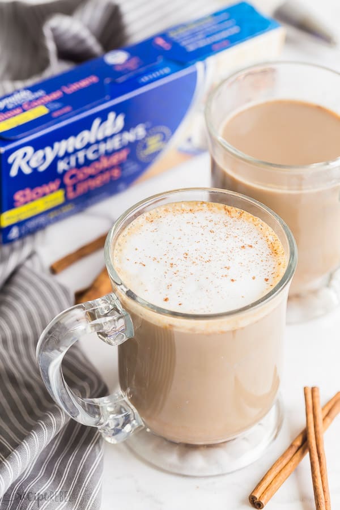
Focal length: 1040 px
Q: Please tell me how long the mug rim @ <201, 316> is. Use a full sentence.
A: The physical length of the mug rim @ <201, 316> comes to roughly 7.7 cm.
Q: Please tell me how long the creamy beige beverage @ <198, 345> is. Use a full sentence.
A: The physical length of the creamy beige beverage @ <198, 345> comes to roughly 9.9 cm.
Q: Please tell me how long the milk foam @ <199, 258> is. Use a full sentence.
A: The physical length of the milk foam @ <199, 258> comes to roughly 7.1 cm.
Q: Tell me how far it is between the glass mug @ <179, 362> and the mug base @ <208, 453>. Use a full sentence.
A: A string stretched from the glass mug @ <179, 362> to the mug base @ <208, 453> would measure 6.7 cm.
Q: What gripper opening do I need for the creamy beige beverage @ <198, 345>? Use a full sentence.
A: The creamy beige beverage @ <198, 345> is approximately 6.2 cm in width.
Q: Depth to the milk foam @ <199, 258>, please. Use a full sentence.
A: The milk foam @ <199, 258> sits 43.1 cm from the camera.
